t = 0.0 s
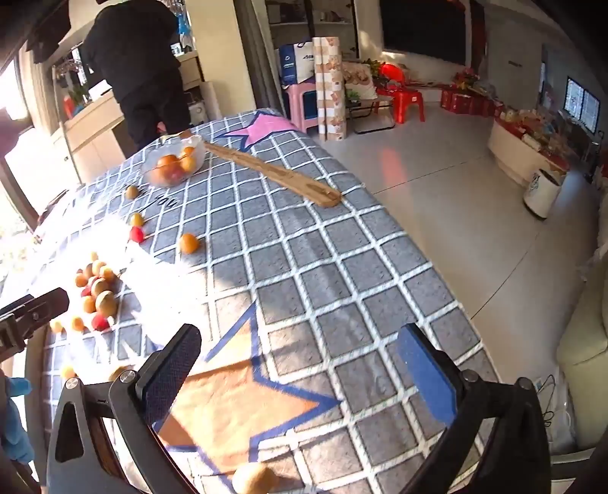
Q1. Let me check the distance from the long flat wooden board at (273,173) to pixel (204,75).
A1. 136.9cm

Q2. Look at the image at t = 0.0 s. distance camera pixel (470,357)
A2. 12.7cm

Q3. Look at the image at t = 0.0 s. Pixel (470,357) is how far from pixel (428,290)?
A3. 6.7cm

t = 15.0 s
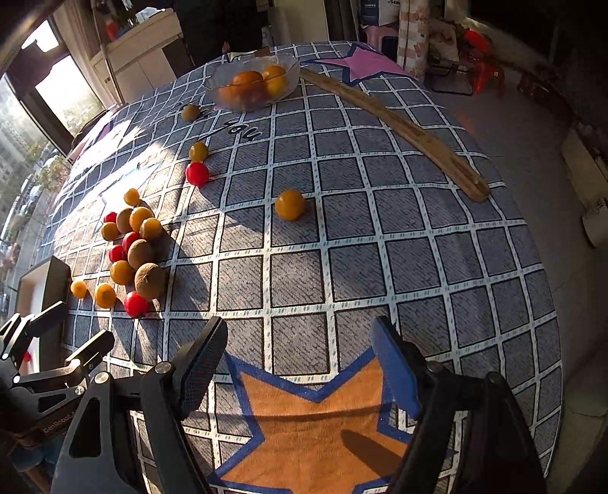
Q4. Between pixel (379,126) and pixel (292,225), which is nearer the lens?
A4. pixel (292,225)

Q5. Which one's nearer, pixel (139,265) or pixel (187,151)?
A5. pixel (139,265)

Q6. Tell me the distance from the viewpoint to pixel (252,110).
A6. 24.5cm

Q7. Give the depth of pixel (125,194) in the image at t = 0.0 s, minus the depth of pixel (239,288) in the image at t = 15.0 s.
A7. 18.5cm

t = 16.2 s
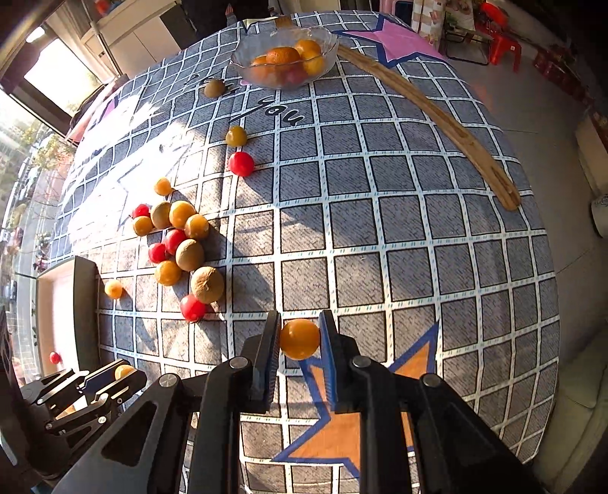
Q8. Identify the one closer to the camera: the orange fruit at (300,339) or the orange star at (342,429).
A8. the orange fruit

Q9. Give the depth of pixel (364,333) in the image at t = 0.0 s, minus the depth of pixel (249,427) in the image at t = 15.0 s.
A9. 4.5cm

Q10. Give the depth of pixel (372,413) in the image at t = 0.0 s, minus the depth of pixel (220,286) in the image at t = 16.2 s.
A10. -4.5cm

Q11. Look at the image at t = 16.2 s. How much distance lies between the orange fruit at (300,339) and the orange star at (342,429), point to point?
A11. 10.5cm

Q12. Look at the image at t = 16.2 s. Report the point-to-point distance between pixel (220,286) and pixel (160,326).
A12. 8.3cm

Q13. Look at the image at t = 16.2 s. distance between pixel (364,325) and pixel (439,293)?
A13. 6.3cm

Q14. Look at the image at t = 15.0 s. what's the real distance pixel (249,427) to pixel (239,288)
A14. 9.4cm

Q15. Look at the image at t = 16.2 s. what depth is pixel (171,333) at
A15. 18.2cm

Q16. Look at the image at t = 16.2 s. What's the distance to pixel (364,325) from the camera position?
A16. 15.6cm

